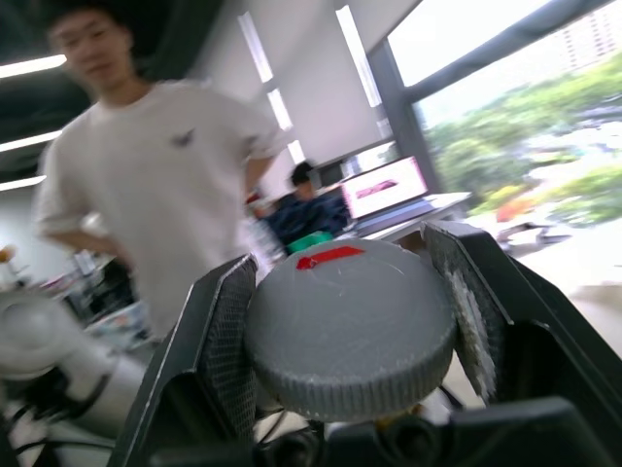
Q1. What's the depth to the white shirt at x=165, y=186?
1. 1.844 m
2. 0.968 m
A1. 2

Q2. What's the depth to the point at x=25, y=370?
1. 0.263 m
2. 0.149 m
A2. 1

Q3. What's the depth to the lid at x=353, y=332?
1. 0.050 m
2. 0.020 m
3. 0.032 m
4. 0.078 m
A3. 4

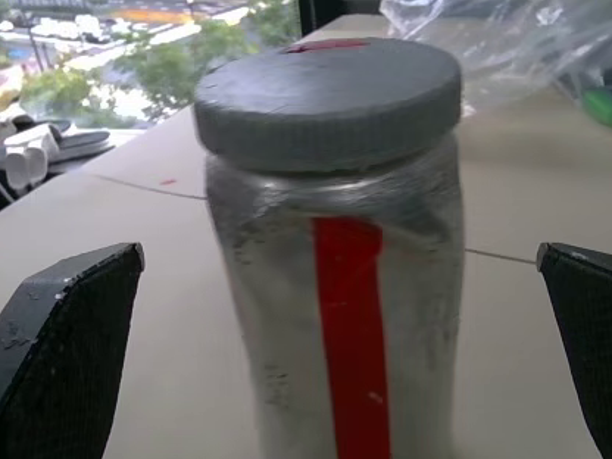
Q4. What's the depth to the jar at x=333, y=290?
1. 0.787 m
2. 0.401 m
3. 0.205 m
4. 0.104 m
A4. 4

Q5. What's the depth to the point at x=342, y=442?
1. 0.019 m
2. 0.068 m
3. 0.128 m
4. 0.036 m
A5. 3

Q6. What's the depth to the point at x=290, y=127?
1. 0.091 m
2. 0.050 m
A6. 1

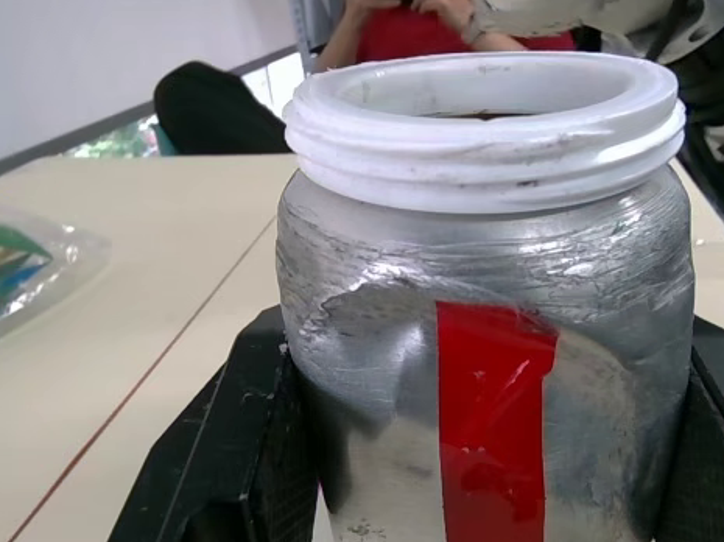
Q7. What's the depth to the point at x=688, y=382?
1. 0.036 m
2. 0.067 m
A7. 2

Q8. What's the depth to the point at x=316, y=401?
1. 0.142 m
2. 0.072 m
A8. 2

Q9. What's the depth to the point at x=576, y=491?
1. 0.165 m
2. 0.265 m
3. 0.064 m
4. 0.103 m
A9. 3

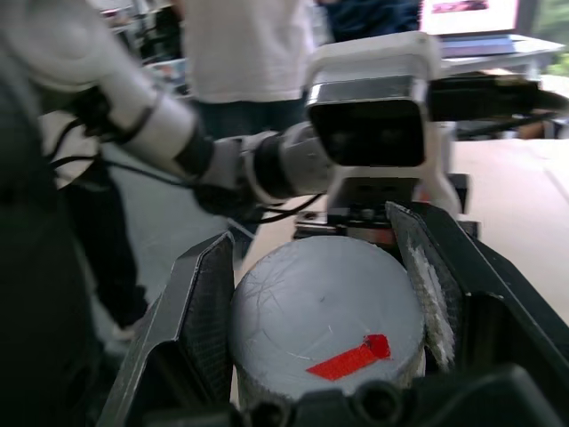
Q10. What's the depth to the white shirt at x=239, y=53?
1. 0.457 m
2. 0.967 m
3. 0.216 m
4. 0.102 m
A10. 2

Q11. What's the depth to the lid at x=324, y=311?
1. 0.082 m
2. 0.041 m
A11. 1

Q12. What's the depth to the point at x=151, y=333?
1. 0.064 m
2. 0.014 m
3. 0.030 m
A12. 1

